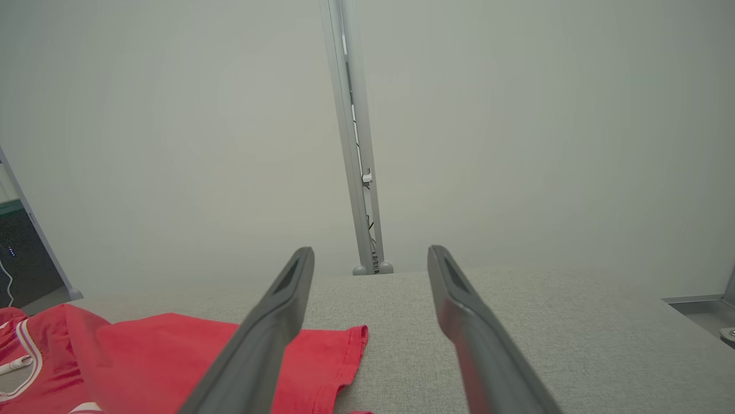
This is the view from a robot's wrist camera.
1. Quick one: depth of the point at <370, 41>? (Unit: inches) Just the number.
23.9
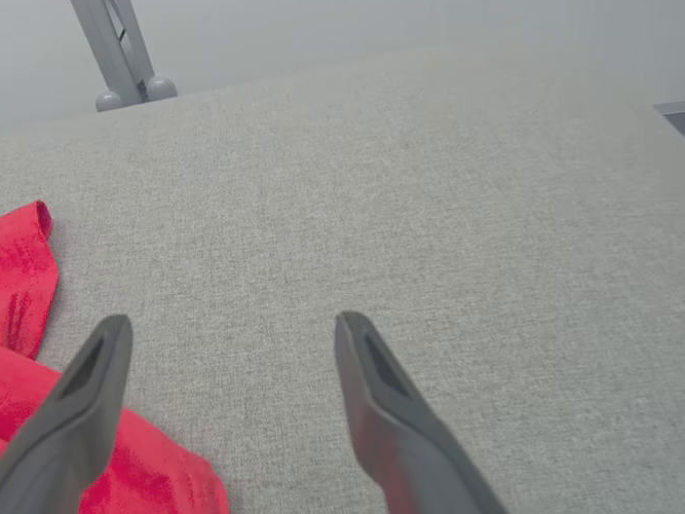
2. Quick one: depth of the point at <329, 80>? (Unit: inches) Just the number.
15.7
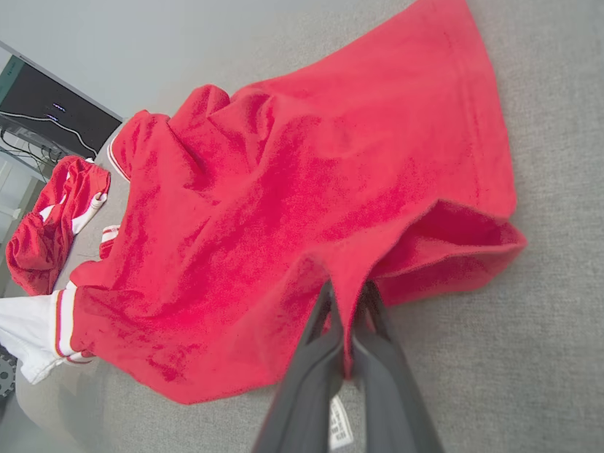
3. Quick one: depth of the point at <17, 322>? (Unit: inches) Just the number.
10.2
